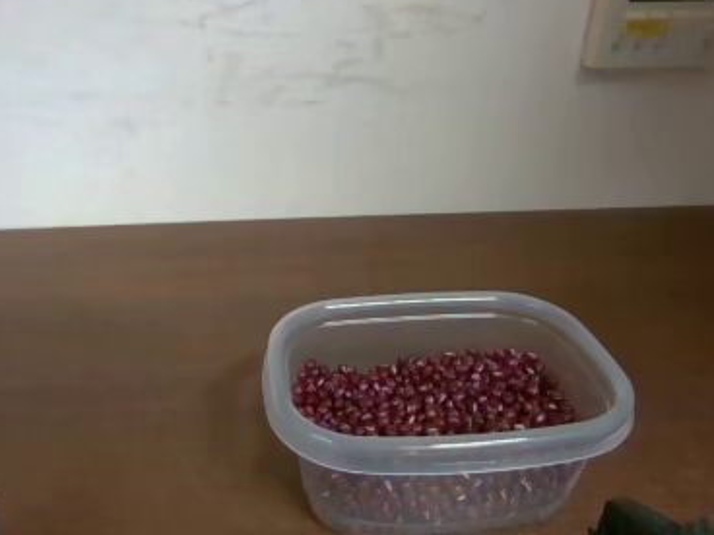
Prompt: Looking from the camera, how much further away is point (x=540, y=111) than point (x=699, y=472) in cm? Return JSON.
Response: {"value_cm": 27.3}

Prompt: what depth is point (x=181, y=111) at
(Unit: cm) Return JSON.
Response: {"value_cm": 56.2}

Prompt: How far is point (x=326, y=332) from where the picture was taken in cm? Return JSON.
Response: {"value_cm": 33.5}

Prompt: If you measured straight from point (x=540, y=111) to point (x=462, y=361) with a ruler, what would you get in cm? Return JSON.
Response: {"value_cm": 35.8}

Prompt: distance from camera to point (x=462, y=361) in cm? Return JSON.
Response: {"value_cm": 34.6}

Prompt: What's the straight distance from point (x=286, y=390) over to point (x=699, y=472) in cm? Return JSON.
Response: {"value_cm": 23.1}

